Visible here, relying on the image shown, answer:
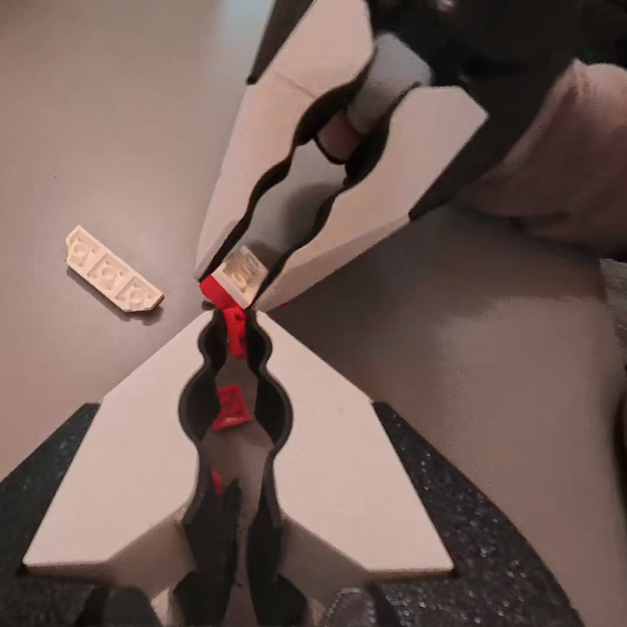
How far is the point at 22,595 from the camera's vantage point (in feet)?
0.161

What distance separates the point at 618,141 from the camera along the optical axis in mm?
286

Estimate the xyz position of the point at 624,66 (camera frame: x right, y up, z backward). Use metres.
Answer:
(0.570, 0.450, -1.013)

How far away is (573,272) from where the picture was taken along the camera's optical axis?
0.330 meters

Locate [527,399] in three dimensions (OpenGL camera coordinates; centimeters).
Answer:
(10.8, -4.8, -24.6)

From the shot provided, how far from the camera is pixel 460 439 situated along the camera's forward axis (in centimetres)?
21.3

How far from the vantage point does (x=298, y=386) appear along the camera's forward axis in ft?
0.326

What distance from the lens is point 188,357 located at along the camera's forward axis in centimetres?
10.5

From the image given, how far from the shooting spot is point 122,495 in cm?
6.6

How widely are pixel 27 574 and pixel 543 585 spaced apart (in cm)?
7.4

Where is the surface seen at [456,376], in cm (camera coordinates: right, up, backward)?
(7.0, -3.5, -23.4)

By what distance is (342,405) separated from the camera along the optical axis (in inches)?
3.78

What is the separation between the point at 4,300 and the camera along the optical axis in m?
0.156
